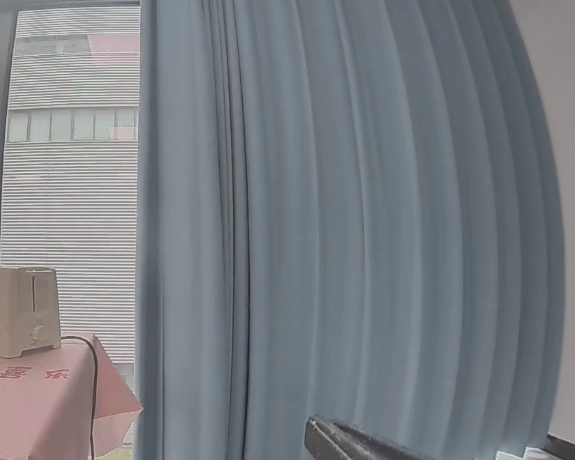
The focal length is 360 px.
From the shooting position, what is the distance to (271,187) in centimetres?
111.7

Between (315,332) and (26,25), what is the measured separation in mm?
1485

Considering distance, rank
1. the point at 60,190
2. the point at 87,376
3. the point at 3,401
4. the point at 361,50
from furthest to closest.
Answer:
the point at 361,50, the point at 60,190, the point at 87,376, the point at 3,401

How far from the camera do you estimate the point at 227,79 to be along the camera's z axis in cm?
106.8

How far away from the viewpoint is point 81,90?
3.536 ft

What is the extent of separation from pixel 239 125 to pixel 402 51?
74.7 cm

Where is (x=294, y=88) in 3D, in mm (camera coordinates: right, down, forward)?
(41, -447, 1167)

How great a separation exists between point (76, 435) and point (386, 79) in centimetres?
138.2

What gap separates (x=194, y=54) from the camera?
3.153 ft

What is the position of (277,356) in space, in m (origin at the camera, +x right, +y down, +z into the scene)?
(-0.017, 0.383, 1.111)

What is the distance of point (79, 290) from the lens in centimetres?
105.8

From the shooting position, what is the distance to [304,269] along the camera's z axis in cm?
114.9

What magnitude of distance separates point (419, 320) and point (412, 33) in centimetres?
105.7

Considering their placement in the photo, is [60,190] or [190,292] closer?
[190,292]

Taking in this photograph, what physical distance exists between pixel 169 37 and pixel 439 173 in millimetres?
1032

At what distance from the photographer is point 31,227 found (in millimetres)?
1000

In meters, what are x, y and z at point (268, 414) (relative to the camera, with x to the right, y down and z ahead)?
(-0.031, 0.572, 1.095)

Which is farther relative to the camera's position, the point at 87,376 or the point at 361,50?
the point at 361,50

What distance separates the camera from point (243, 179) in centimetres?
107.4

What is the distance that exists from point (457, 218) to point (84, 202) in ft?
4.31

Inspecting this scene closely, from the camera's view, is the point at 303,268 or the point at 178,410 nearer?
the point at 178,410

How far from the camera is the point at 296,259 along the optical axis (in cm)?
114.0

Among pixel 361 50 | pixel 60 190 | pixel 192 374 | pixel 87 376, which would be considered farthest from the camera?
pixel 361 50
